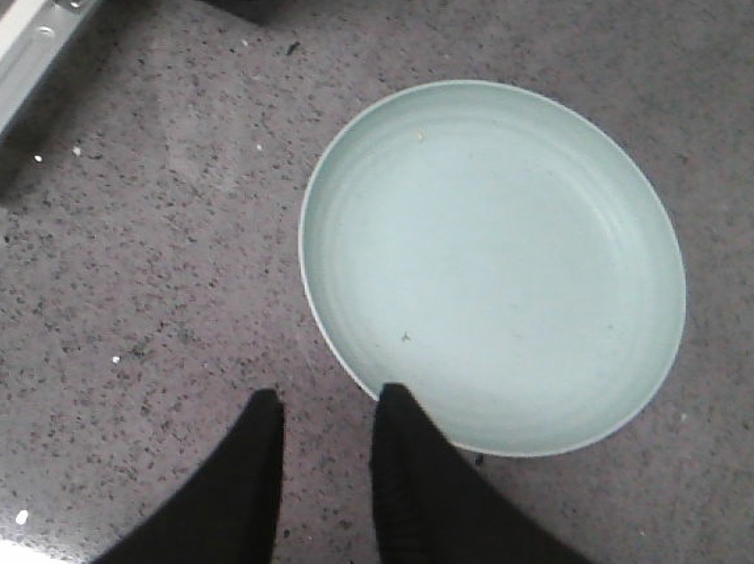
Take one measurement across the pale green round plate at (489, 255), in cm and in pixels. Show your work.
Physical size ≈ 19.7 cm
Opposite edges: (317, 164), (669, 366)
Apparent size = √((669 − 317)² + (366 − 164)²) = 406 px
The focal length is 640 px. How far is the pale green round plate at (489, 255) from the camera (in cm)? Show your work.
Depth = focal length × physical size / apparent size = 640 × 19.7 / 406 = 31.1 cm
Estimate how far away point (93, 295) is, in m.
0.30
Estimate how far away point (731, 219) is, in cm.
38.7
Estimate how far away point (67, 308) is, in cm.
29.6
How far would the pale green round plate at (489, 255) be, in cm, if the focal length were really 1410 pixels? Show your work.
Depth = focal length × physical size / apparent size = 1410 × 19.7 / 406 = 68.4 cm
